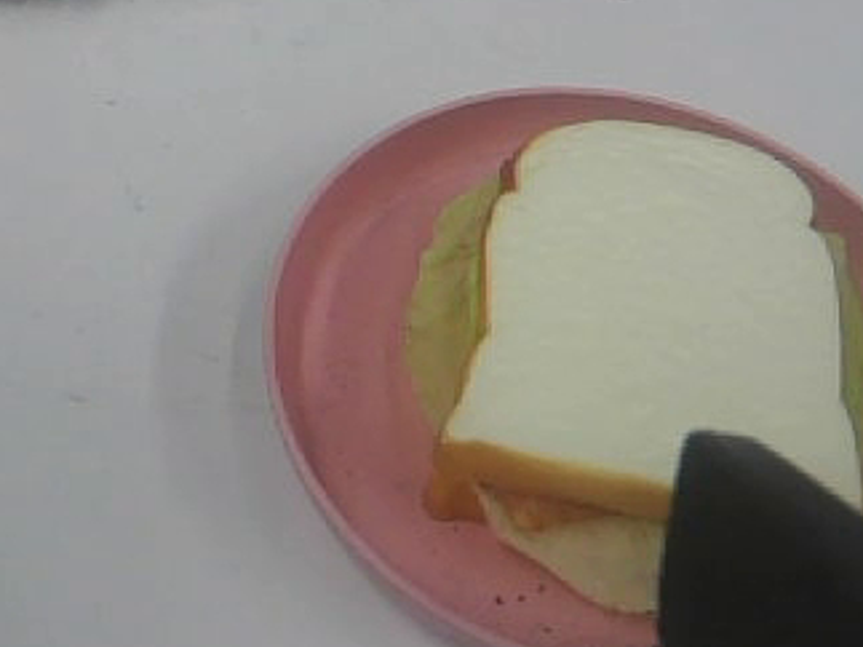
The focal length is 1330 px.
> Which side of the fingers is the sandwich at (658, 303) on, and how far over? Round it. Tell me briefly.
About 11 cm to the right, I think.
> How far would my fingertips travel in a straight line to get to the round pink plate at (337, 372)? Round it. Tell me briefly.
My estimate: 30 cm.
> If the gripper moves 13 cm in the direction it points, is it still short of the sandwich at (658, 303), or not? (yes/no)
Yes
